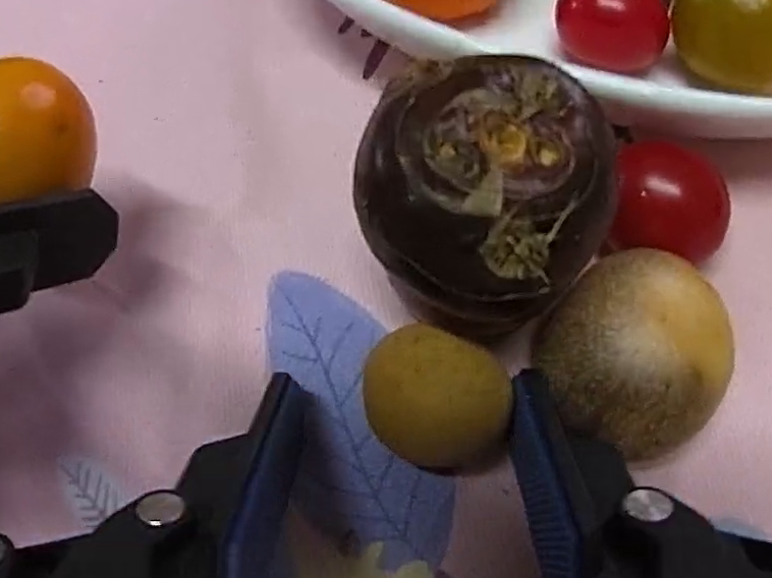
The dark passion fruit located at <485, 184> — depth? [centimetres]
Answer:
9.2 cm
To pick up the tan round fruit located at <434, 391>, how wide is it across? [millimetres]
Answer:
28 mm
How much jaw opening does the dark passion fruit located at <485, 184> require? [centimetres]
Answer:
4.4 cm
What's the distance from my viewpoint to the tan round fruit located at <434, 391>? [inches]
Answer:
4.1 in
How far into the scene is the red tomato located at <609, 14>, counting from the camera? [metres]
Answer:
0.147 m
